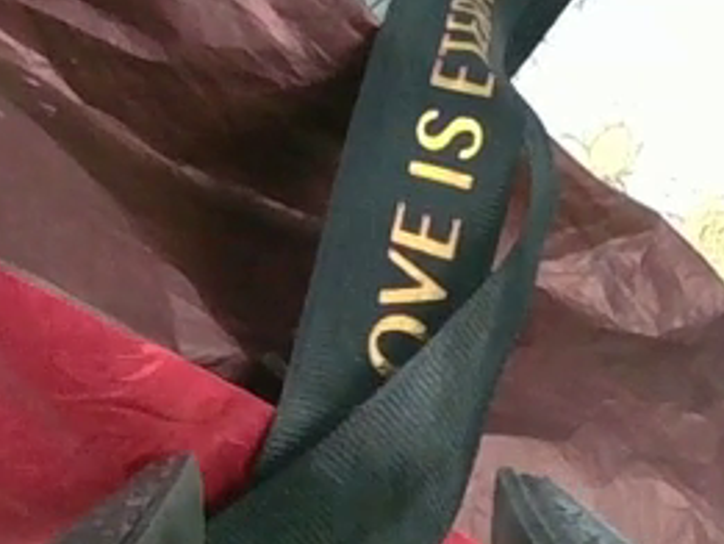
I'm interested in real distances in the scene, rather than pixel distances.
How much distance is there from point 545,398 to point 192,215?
7.4cm

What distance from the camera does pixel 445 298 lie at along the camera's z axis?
0.516ft

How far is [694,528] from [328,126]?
10.1cm

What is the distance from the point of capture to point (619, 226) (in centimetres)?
24.0

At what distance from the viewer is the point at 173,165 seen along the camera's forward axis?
0.635ft

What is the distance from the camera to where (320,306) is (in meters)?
0.154

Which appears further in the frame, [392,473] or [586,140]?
[586,140]

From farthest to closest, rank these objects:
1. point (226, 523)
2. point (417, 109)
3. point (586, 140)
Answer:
point (586, 140), point (417, 109), point (226, 523)

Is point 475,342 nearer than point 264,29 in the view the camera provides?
Yes

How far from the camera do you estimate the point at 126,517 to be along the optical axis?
0.119m

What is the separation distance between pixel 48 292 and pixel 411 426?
1.86 inches

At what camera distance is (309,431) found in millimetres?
149

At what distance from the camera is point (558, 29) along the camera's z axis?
27.6 cm

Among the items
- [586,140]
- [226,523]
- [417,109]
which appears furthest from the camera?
[586,140]

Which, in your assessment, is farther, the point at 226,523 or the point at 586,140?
the point at 586,140

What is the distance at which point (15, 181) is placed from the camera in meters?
0.148

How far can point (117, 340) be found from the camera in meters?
0.143

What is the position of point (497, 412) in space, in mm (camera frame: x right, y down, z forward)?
(24, 25, 210)

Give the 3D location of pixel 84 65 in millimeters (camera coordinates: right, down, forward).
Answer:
(-43, -31, 185)

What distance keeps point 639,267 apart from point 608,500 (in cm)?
5.4

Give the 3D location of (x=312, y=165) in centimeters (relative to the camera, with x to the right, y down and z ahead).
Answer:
(-0.8, -1.8, 20.1)

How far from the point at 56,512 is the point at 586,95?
174 millimetres

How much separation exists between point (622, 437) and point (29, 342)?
12.1cm
